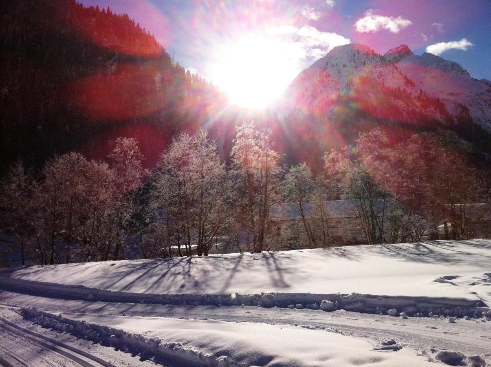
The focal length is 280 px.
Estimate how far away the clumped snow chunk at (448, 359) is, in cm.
363.9
